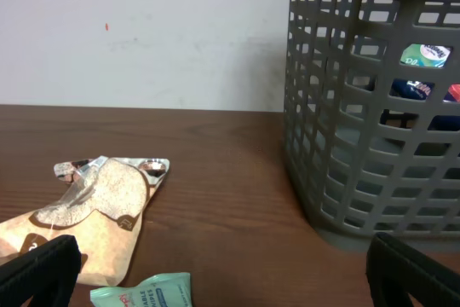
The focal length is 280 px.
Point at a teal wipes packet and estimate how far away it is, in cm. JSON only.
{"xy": [163, 291], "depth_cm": 22.6}
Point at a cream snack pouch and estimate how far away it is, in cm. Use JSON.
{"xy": [94, 214], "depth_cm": 30.9}
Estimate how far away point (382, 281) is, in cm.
7.3
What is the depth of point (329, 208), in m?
0.29
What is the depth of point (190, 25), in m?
0.52
